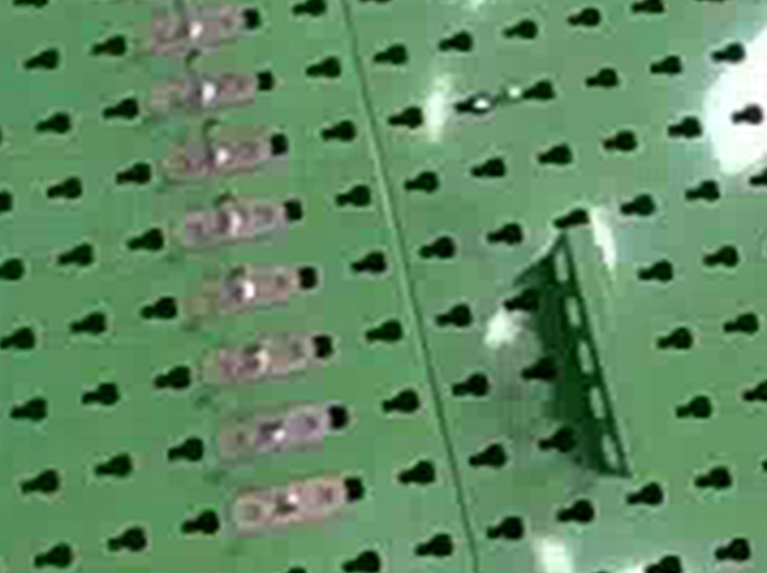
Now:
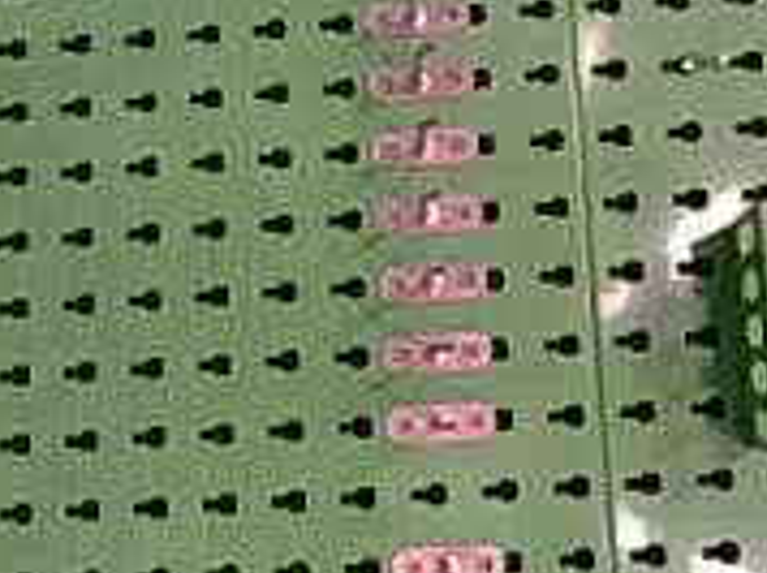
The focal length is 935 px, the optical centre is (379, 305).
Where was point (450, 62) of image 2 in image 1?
[245, 132]
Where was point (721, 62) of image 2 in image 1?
[513, 96]
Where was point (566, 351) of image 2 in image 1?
[406, 407]
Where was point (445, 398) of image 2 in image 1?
[290, 477]
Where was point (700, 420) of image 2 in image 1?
[550, 455]
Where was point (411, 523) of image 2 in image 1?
out of view
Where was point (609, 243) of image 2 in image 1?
[432, 291]
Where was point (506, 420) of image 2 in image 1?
[356, 489]
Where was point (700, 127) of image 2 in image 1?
[502, 162]
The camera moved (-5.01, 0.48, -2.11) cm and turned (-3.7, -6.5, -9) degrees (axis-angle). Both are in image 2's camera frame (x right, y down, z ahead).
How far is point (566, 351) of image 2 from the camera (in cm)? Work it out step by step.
Same point in image 1: (406, 407)
Lens distortion: small
Without the rotation = (406, 407) rotated by (3.7, 6.5, 9) degrees = (500, 358)
Shift in x = 500 - 566 = -66 px
Pixels from centre = 500 - 379 = 121 px
Depth = (focal length * move right - pixels from centre * move ahead) / shift = (935 * (-5.01) - 121 * (-2.11)) / (-66) = (-4684.35 - (-255.31)) / (-66) = -4429.04 / (-66) = 67.1 cm
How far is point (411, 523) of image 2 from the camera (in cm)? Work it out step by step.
Same point in image 1: out of view, so can't triangulate
Depth: about 65.6 cm
